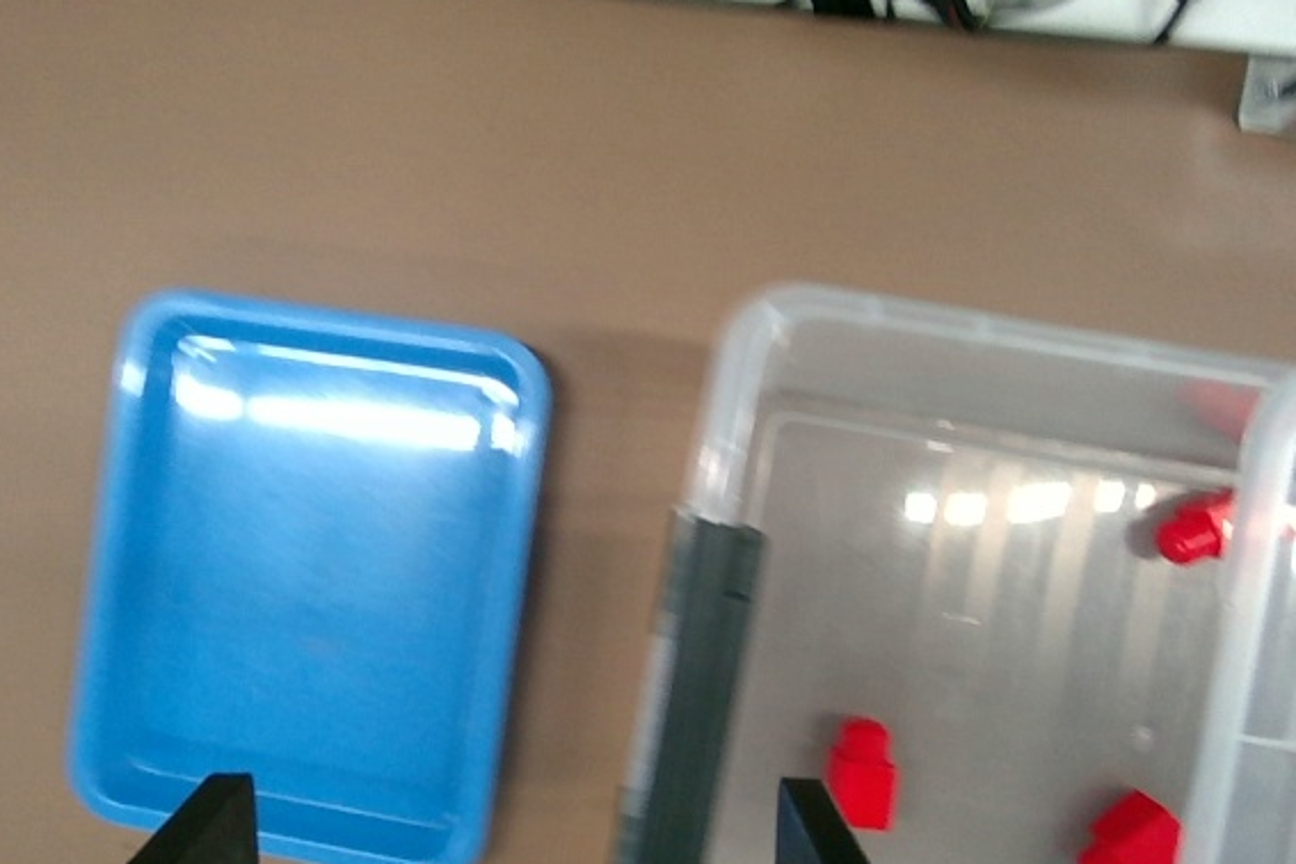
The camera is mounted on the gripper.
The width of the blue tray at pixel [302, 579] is 26.5 cm.
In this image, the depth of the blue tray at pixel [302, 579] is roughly 55.8 cm.
